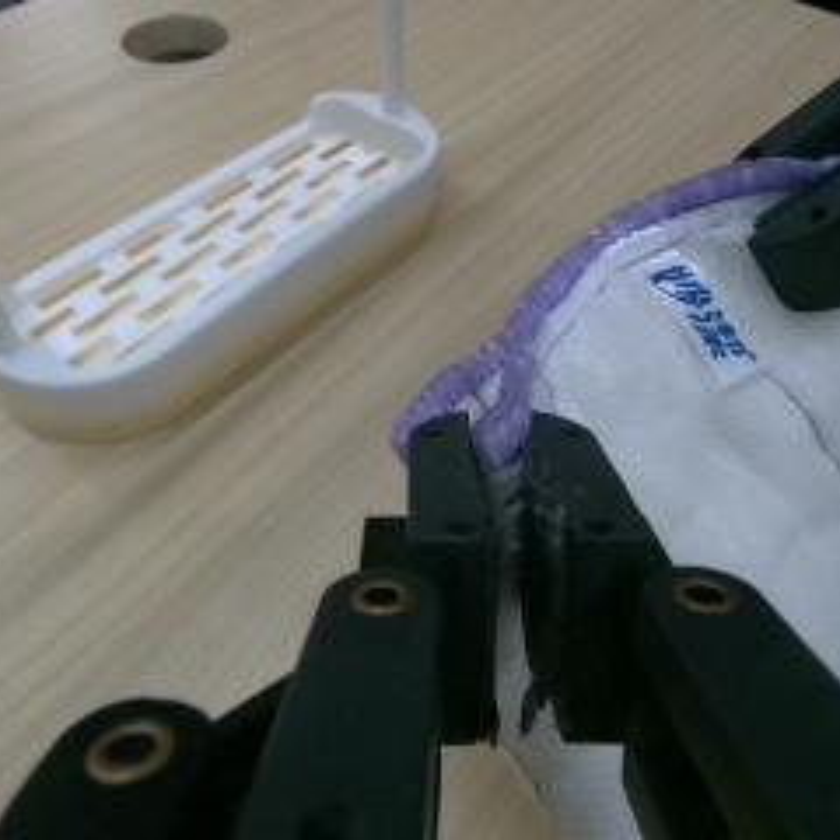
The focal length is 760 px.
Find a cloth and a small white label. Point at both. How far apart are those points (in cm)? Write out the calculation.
Cloth: at (813, 435), depth ≈ 12.1 cm
Small white label: at (666, 271), depth ≈ 12.4 cm
Gap in the image plane ≈ 3.5 cm
Depth gap = 12.4 - 12.1 = 0.3 cm
Total distance = √(gap in the image plane² + depth gap²) = √(3.5² + 0.3²) = 3.5 cm
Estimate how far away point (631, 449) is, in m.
0.116
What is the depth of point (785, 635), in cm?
6.2
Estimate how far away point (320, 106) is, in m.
0.279
